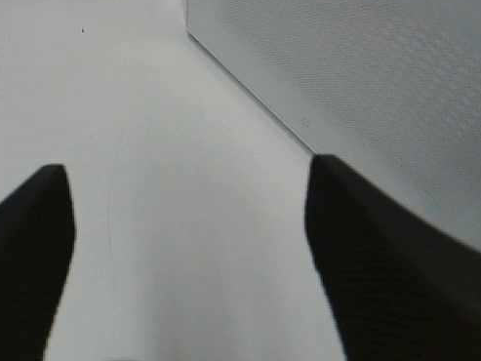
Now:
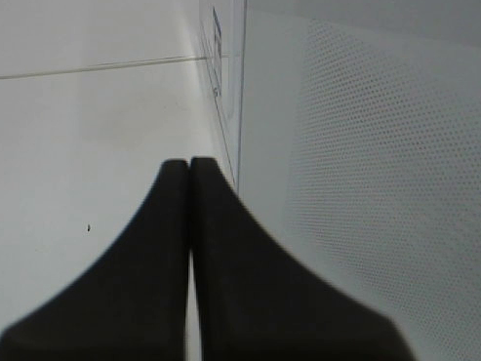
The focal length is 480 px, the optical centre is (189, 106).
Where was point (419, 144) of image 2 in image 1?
out of view
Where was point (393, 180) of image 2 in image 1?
out of view
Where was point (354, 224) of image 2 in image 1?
[251, 12]
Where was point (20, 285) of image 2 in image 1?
[38, 60]
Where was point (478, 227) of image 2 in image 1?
out of view
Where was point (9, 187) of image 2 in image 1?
[21, 3]
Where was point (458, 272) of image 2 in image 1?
[295, 27]
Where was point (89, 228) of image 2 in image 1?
[83, 31]
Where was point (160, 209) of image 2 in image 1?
on the gripper
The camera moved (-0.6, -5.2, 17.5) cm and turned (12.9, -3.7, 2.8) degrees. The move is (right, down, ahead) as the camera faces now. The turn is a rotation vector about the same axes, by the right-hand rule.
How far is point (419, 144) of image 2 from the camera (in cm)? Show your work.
Same point in image 1: out of view, so can't triangulate
Estimated depth ~ 20.1 cm
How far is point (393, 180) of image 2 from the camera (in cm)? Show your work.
Same point in image 1: out of view, so can't triangulate
Estimated depth ~ 22.0 cm
